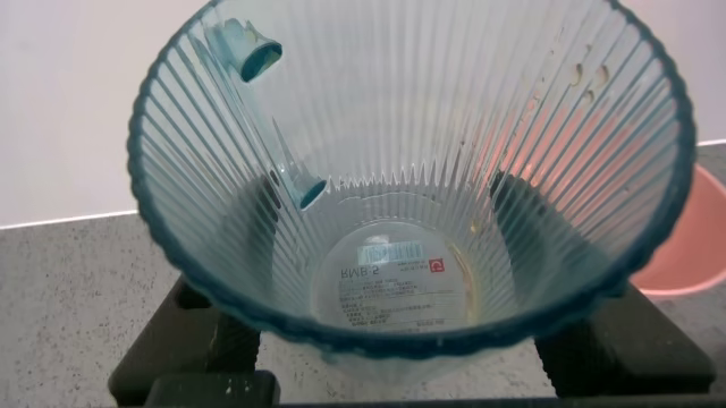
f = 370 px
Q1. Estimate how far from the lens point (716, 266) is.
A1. 23.1 cm.

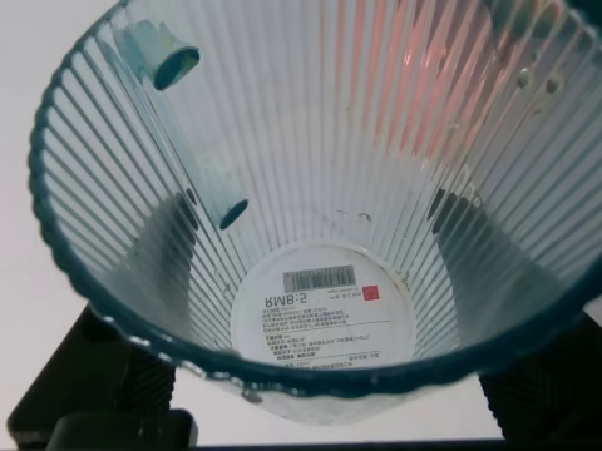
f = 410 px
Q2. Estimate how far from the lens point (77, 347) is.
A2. 7.5 cm.

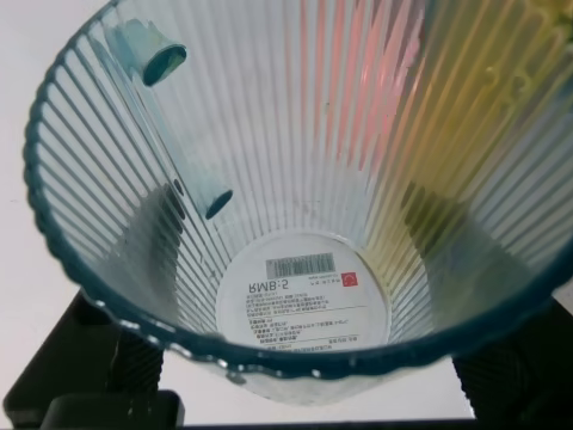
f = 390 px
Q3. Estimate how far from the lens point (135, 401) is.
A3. 6.2 cm.

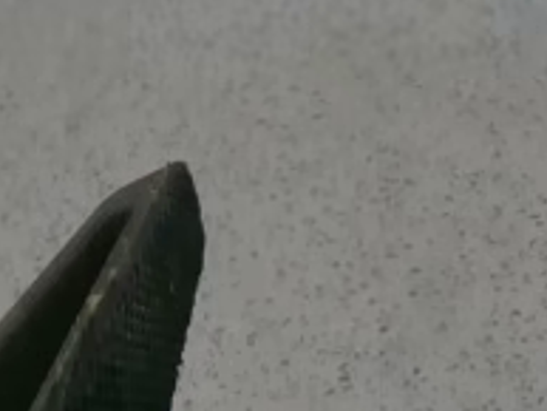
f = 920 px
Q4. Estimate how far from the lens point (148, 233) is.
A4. 10.9 cm.

